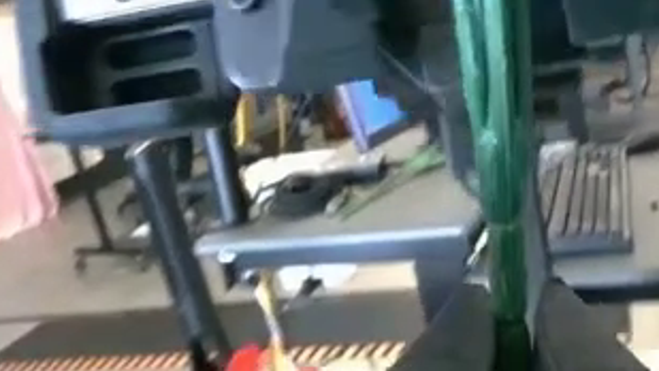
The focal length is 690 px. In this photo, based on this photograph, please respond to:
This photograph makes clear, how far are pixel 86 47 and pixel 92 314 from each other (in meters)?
3.98

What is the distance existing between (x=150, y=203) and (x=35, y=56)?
245.2cm

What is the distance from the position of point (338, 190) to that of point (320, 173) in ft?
0.26

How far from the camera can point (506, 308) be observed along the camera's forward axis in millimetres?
90

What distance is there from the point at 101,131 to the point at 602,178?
3.598 ft

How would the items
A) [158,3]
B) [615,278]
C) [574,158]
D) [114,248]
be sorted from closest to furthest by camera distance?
[158,3] → [615,278] → [574,158] → [114,248]

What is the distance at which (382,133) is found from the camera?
977mm

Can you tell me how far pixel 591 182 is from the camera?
1108 millimetres

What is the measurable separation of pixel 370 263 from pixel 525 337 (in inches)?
35.98

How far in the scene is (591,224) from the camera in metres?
0.93

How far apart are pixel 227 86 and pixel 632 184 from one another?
1096 millimetres

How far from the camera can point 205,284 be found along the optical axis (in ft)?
8.71

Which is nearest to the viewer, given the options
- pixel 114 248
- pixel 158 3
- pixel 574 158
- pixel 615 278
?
pixel 158 3

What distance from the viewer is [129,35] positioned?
0.536ft

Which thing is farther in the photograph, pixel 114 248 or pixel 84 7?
pixel 114 248

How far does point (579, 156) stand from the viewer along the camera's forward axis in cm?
127.6

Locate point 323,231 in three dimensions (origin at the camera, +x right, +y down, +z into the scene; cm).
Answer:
(-0.5, 6.8, 103.8)

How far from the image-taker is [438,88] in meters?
0.15

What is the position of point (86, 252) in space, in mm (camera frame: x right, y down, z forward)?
(-1610, 456, 4953)

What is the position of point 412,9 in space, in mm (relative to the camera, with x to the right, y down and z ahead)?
(18, -37, 146)

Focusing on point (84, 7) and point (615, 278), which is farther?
point (615, 278)

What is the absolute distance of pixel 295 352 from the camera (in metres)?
2.90

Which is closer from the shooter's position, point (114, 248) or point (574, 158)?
point (574, 158)
